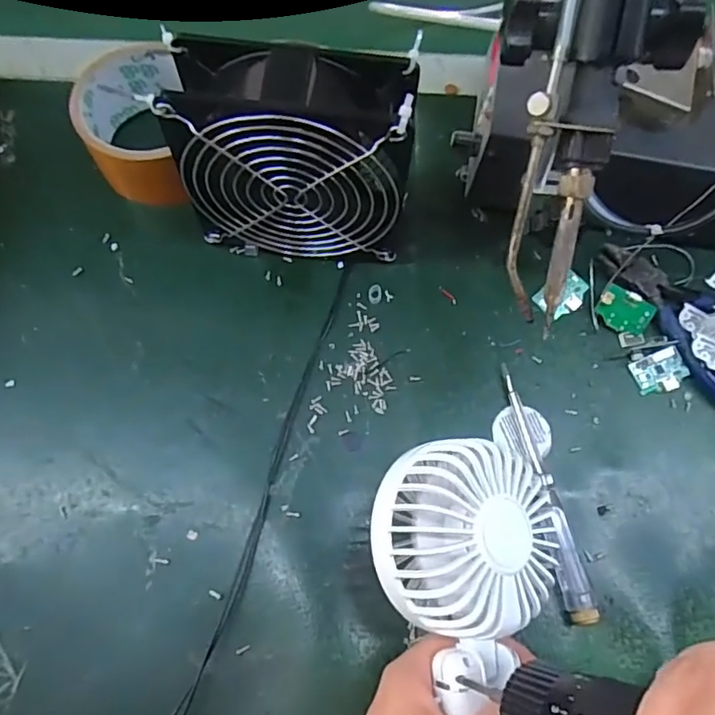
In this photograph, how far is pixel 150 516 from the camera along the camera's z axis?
0.994 feet

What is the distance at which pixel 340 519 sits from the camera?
30.5cm

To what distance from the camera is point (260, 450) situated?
31.6cm

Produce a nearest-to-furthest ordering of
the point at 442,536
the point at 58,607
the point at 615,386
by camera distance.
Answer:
1. the point at 442,536
2. the point at 58,607
3. the point at 615,386

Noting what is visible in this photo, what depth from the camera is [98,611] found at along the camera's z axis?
0.942ft

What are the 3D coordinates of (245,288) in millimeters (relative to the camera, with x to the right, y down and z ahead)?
(-70, -43, 351)

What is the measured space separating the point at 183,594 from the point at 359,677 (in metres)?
0.10

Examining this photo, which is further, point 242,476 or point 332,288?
point 332,288

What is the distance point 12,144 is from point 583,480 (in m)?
0.42

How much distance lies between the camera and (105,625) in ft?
0.93

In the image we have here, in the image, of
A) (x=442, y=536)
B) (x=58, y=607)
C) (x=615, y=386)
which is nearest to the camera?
(x=442, y=536)

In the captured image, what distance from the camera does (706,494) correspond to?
1.037 ft

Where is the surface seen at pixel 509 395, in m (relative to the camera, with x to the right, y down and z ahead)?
(0.088, 0.022, 0.326)

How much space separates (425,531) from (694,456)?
0.18m

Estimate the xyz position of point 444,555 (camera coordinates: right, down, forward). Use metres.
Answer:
(0.037, 0.084, 0.240)

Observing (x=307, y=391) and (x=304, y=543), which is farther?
(x=307, y=391)

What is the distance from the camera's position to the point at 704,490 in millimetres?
317

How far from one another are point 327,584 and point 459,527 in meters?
0.09

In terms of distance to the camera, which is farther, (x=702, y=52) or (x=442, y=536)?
(x=702, y=52)

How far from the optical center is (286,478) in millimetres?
312

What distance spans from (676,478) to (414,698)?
0.20m

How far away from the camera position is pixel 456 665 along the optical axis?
0.779 ft

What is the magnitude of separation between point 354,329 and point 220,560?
15.0 cm
